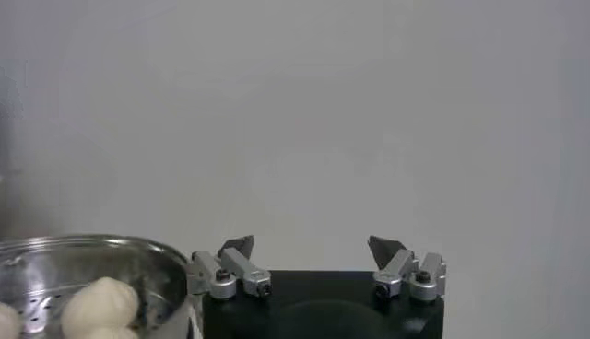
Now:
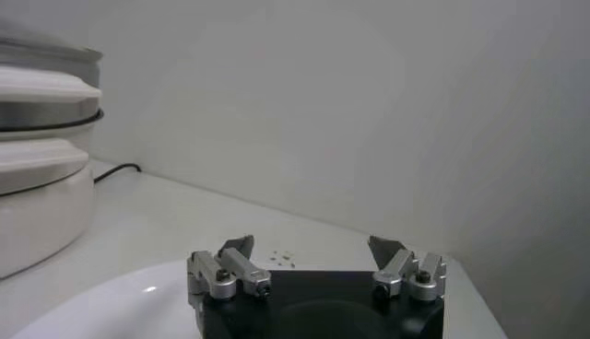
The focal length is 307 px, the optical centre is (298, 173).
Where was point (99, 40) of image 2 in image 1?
[211, 203]
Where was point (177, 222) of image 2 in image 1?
out of view
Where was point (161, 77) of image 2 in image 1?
[266, 244]
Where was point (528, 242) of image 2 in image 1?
out of view
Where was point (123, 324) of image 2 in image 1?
out of view
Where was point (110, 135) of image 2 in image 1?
hidden
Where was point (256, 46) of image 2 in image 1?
[369, 223]
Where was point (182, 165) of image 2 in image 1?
out of view
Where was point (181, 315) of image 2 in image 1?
out of view
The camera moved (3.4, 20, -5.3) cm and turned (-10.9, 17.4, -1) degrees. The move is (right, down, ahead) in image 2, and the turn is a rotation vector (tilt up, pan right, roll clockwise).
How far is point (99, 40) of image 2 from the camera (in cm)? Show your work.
Match in image 1: (211, 203)
Lens distortion: small
With the camera's turn undone = (211, 203) rotated by (10.9, -17.4, 1) degrees = (97, 141)
Parallax in y = 141 - 40 = 101 px
Pixels from centre = 141 - 173 = -32 px
Depth = (focal length * move down - pixels from centre * move ahead) / parallax = (307 * 20 - (-32) * (-5.3)) / 101 = (6140 - 169.6) / 101 = 5970.4 / 101 = 59.1 cm
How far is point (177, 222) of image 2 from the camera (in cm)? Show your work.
Match in image 1: out of view, so can't triangulate
Estimated depth ~ 45.4 cm
